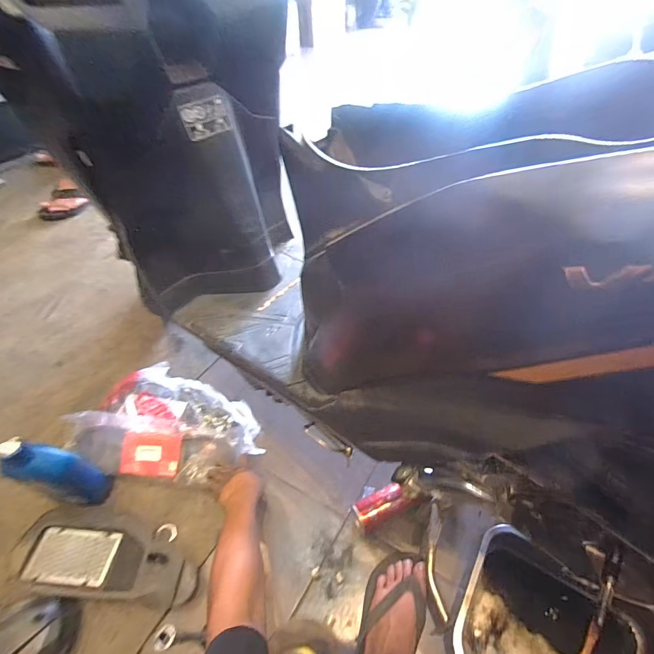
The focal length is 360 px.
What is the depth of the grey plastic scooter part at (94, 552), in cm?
70.8
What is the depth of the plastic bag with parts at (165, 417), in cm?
86.5
